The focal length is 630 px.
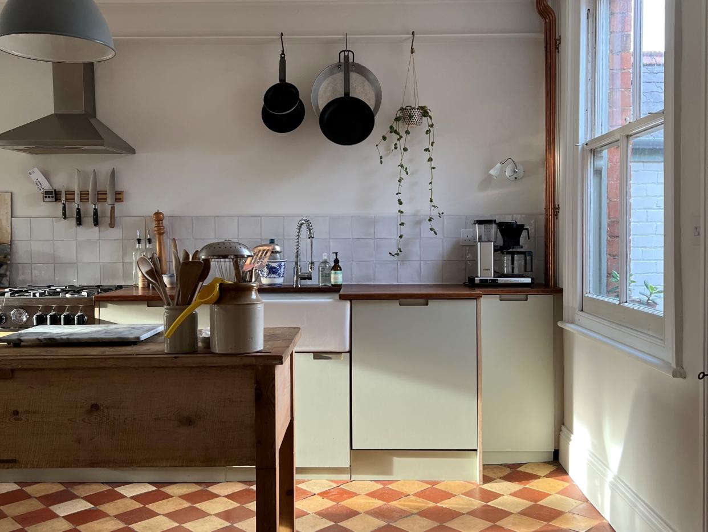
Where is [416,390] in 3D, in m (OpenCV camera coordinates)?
(0.31, 0.63, 3.17)

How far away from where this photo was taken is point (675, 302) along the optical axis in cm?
208

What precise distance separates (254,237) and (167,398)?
2224 millimetres

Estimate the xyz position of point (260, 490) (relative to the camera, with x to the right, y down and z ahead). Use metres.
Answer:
(-0.24, 0.58, 1.63)

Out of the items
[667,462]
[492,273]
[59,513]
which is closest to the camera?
[667,462]

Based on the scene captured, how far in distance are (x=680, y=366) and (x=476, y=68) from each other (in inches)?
89.9

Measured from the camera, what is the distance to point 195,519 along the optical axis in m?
2.75

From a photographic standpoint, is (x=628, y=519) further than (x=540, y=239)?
No

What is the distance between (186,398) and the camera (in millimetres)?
1641

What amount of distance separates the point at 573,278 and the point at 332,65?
1.81m

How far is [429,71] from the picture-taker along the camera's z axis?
12.3ft

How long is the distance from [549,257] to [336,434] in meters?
1.55

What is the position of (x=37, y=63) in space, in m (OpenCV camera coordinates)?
(-1.92, -1.23, 3.82)

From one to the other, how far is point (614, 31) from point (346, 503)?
2.47m

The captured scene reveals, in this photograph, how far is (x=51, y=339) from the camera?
5.55 ft

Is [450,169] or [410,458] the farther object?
[450,169]

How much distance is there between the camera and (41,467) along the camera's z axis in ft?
5.25

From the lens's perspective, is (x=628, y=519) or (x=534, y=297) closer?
(x=628, y=519)

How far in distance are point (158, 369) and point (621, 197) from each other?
6.55ft

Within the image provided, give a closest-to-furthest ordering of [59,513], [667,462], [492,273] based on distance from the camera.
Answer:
[667,462], [59,513], [492,273]

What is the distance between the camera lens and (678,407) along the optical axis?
210 cm

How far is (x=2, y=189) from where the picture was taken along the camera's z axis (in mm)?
3830

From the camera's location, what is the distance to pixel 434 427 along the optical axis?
3.17 metres
